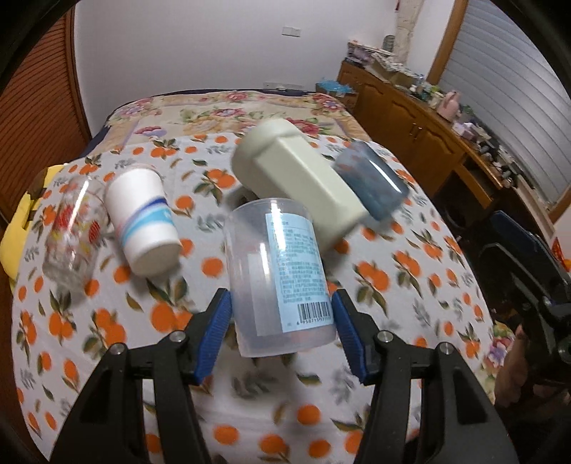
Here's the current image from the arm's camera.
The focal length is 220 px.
Which is closer: the pale blue label seen at 280,278, the orange-print tablecloth seen at 410,286?
Answer: The pale blue label.
How far are the orange-print tablecloth seen at 410,286 and the cream mug seen at 300,180 from each other?
Answer: 7.2 inches.
Can you estimate how long the pale blue label seen at 280,278 is?
Answer: 2.3 inches.
Which one is closer to the lens, the blue tumbler seen at 371,184 or the white paper cup seen at 145,218, in this image?
Answer: The white paper cup.
